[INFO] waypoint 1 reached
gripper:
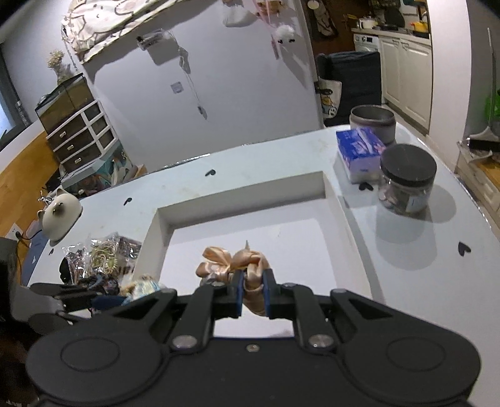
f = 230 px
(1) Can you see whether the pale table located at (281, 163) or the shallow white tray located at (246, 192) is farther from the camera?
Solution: the pale table
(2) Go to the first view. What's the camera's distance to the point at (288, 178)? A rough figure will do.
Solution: 38 cm
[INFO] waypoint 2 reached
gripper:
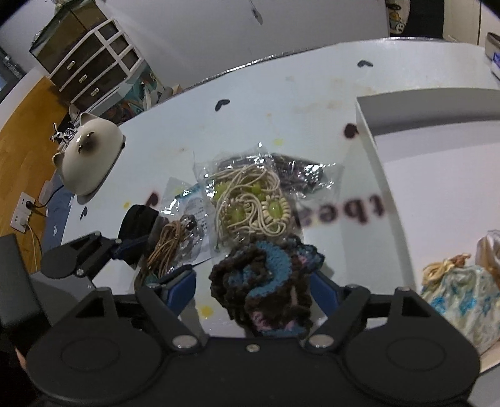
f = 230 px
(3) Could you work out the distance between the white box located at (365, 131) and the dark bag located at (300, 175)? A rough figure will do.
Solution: 8 cm
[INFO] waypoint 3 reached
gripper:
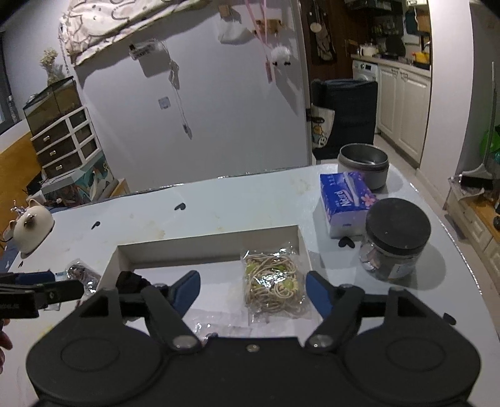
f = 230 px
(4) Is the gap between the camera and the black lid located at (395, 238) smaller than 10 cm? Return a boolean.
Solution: false
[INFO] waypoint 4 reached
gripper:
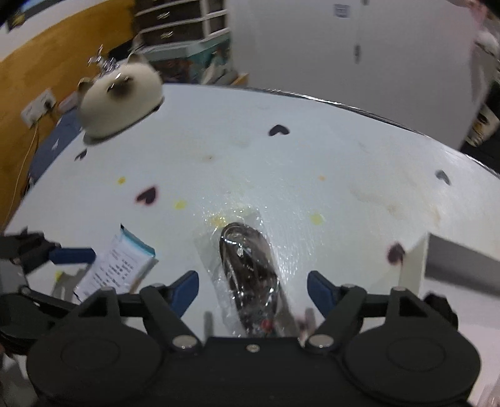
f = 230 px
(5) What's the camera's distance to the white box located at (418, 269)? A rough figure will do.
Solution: 15 cm
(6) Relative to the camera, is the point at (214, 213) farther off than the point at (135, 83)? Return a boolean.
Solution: false
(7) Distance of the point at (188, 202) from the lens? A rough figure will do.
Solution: 25 cm
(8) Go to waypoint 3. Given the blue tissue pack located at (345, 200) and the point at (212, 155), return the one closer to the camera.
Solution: the blue tissue pack located at (345, 200)
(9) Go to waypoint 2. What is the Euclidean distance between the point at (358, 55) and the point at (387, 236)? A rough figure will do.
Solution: 34 cm
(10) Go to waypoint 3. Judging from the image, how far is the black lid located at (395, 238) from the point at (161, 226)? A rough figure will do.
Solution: 43 cm
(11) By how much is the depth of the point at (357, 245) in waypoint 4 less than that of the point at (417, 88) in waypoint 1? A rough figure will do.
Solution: 119 cm
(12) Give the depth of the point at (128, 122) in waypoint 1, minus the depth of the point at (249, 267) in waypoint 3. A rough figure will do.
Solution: 80 cm
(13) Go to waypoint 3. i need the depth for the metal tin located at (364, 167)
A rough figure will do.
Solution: 41 cm
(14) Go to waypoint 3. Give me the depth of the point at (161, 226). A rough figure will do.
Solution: 46 cm
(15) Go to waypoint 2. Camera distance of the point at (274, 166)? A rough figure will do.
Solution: 22 cm
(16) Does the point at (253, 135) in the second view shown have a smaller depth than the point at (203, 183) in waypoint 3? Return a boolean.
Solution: true
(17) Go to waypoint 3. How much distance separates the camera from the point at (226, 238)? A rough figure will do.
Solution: 35 cm
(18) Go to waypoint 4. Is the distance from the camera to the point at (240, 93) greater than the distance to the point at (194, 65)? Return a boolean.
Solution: false
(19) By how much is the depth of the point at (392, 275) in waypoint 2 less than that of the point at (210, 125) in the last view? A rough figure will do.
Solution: 16 cm
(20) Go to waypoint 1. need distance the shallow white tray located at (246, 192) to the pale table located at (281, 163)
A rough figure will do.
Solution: 15 cm
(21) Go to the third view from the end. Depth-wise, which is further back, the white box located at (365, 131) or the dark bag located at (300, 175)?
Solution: the dark bag
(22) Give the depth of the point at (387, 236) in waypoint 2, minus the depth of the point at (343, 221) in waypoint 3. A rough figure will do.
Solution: -16 cm
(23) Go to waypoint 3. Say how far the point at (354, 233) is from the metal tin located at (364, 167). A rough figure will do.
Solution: 14 cm
